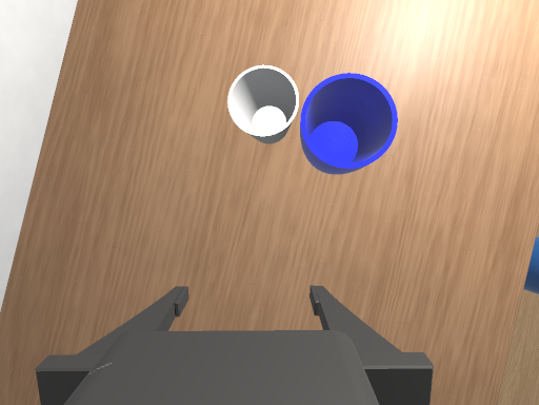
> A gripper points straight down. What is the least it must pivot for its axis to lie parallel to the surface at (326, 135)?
About 90°.
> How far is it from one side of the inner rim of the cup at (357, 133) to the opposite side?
About 7.2 cm.
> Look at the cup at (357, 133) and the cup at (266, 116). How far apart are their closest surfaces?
About 0.5 cm.
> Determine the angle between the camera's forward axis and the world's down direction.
About 4°.
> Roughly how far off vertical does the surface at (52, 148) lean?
About 90°.
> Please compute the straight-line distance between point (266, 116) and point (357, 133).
About 10.7 cm.
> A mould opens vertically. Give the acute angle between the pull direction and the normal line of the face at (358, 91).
About 89°.
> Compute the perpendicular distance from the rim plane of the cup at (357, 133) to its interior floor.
About 10.6 cm.
